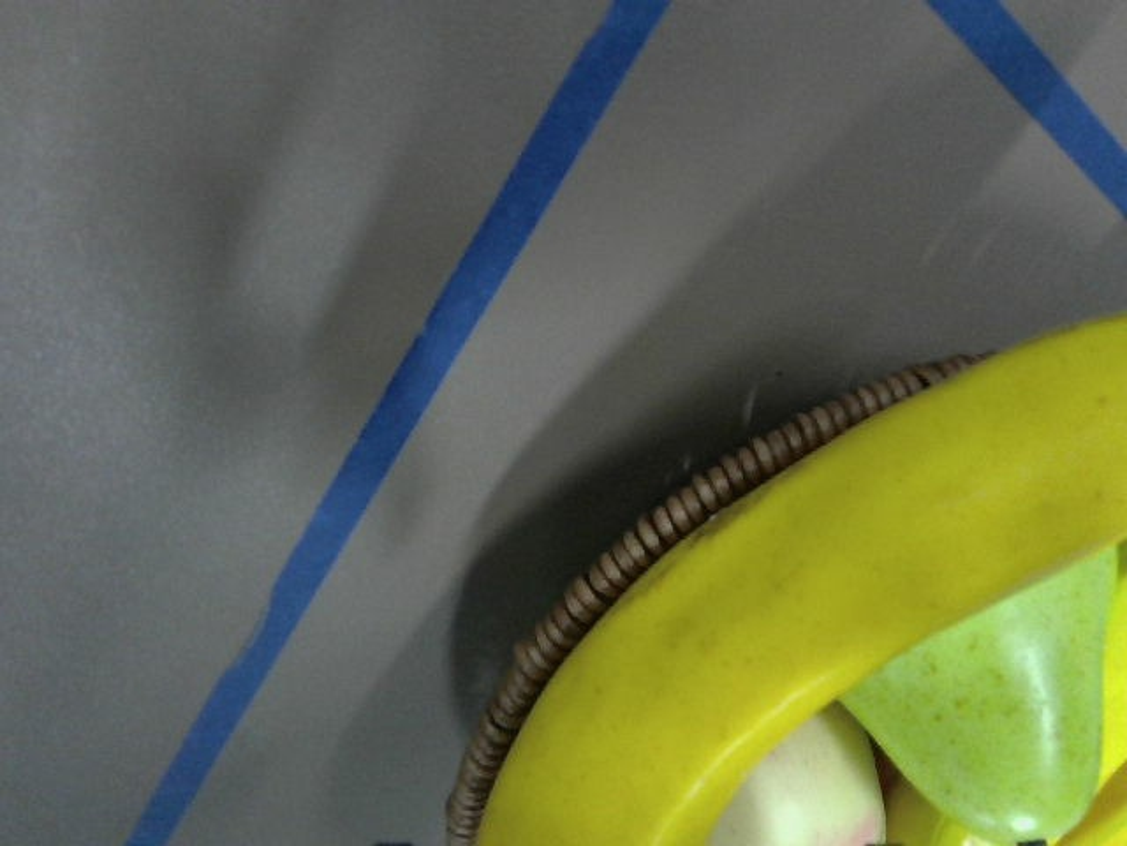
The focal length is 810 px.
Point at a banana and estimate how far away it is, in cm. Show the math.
Location: (983, 483)
Edge pixels: (744, 499), (869, 672)
Span in pixels = sqrt((869 - 744)**2 + (672 - 499)**2) = 213 px
Real span ~ 3.4 cm
Distance from the camera = focal length * real span / span in pixels = 810 * 3.4 / 213 = 12.9 cm
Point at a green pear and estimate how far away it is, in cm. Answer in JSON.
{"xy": [988, 712], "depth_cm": 15.7}
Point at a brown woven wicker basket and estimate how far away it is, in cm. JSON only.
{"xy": [768, 453], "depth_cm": 15.5}
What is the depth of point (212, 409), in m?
0.155
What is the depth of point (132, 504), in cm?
16.0
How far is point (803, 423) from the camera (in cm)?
15.6
